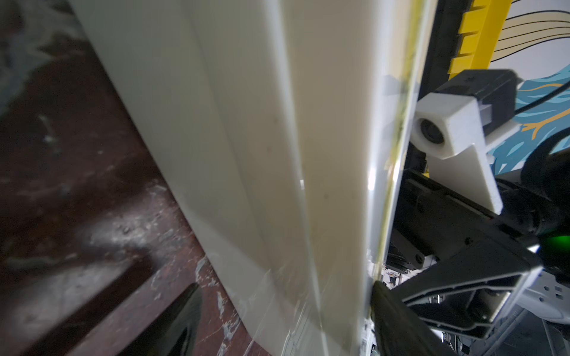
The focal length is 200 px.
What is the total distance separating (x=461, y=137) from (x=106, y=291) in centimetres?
18.9

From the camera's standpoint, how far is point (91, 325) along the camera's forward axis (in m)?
0.081

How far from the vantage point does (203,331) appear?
0.137 meters

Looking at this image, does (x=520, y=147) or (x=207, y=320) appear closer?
(x=207, y=320)

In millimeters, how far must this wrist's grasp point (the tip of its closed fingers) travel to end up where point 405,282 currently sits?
82

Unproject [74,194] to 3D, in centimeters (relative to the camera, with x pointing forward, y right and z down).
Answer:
(7.0, -7.4, 0.6)

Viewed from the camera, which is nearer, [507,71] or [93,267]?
[93,267]

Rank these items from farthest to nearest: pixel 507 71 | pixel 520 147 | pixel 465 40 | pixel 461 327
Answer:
pixel 520 147
pixel 465 40
pixel 461 327
pixel 507 71

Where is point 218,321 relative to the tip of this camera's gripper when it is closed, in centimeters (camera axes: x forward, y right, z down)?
(5.3, -4.9, 5.0)

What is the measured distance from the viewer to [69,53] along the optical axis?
63 mm

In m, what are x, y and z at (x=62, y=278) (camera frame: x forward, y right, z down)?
(0.071, -0.080, 0.034)

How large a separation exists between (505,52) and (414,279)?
55.8cm

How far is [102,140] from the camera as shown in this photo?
0.074 m

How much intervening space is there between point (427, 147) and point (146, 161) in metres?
0.162

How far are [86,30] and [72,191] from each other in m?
0.051

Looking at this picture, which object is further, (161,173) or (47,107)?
(161,173)

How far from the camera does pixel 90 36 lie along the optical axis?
65 millimetres

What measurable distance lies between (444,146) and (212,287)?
0.557 feet

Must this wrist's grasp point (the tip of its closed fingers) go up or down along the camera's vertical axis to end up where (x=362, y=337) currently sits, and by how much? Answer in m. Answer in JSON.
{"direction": "down", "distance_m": 0.024}

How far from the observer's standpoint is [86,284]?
78mm

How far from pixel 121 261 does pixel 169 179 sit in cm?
3.8

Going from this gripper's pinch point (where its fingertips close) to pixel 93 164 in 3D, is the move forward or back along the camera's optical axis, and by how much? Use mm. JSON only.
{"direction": "back", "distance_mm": 22}

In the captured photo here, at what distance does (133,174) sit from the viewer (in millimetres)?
85

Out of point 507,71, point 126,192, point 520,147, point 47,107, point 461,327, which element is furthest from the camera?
point 520,147

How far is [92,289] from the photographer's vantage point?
0.261 ft

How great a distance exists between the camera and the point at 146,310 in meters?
0.100

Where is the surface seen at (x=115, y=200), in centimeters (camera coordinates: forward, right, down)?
(8.1, -6.8, 0.9)
